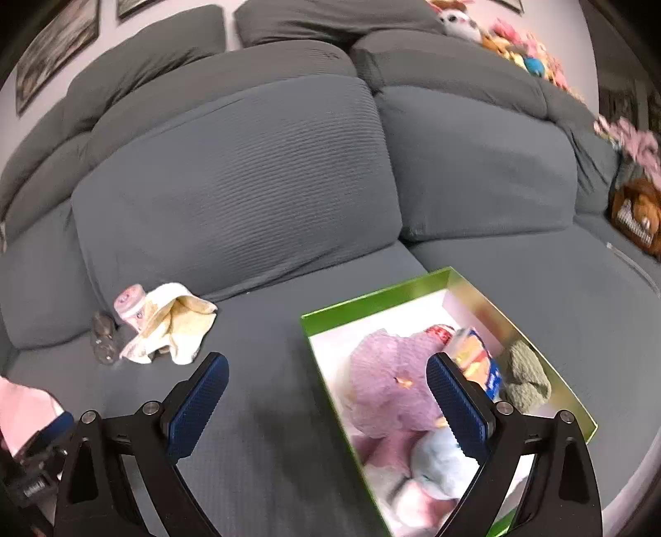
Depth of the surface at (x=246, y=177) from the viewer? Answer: Looks like 14 in.
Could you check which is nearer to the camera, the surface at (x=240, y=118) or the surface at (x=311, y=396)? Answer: The nearer one is the surface at (x=311, y=396).
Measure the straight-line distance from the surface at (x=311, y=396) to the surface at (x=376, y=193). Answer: It's about 13 in.
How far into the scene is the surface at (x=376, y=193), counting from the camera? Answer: Depth: 16 in.
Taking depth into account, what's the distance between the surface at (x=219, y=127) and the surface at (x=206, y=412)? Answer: Around 16 in.
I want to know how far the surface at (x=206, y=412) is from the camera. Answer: Maybe 3 in.
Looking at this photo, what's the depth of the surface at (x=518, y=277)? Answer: 14 in.
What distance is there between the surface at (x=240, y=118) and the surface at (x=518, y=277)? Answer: They're about 21 in apart.
